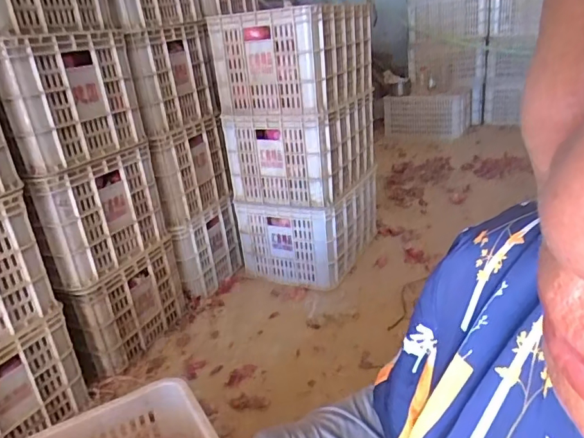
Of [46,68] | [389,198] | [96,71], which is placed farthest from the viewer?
[389,198]

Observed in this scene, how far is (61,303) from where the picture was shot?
1.12 meters

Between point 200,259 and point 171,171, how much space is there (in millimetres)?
302

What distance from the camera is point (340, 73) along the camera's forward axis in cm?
138.5

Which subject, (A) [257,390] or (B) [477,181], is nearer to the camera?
(A) [257,390]

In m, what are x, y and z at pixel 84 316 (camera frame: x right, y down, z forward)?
(-0.516, 0.243, 1.186)

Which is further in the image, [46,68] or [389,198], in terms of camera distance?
[389,198]

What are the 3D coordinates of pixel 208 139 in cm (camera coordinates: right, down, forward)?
(-26.6, -25.3, 152.2)

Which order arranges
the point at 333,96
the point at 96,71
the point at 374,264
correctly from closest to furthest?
1. the point at 96,71
2. the point at 333,96
3. the point at 374,264

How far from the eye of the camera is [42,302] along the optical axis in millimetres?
1061

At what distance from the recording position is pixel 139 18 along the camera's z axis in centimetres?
129.3

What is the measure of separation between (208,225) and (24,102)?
668 millimetres

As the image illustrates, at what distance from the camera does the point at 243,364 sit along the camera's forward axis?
4.174ft

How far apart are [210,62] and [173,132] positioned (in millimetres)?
322

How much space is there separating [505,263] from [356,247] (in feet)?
4.43

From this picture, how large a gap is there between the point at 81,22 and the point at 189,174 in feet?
1.62

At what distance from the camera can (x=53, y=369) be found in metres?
1.10

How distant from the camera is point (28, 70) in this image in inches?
40.80

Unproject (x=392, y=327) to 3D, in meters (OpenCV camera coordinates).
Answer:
(0.277, 0.301, 1.318)

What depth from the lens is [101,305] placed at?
1.19m

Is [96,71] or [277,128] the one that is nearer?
[96,71]

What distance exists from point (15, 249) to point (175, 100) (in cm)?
60.9

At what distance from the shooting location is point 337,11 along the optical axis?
4.262ft
